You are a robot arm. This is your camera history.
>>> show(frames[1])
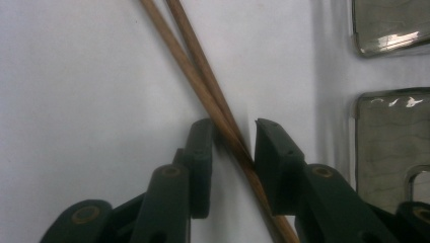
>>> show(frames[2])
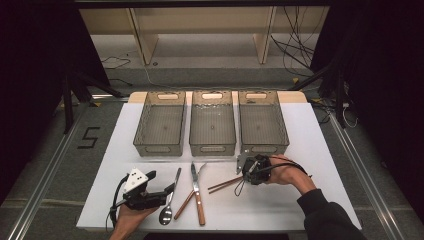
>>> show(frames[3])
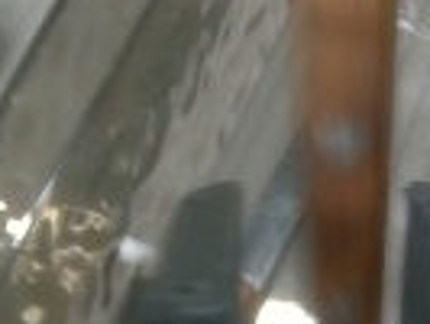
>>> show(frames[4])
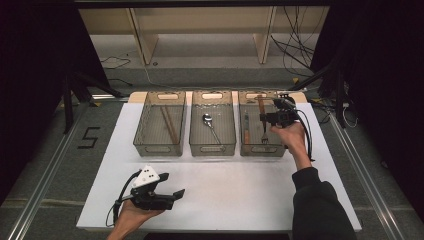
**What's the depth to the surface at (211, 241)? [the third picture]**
Around 8.9 cm

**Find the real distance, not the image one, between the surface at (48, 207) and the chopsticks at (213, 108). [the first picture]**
Around 8.5 cm

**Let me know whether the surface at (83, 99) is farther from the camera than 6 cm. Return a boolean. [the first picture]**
True

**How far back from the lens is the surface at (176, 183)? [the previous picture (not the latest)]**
Around 21.7 cm

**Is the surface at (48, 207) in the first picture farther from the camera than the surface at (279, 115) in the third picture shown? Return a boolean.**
False

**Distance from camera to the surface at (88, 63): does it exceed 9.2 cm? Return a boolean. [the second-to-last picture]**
True

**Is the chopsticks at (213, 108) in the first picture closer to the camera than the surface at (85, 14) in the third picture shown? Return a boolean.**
True

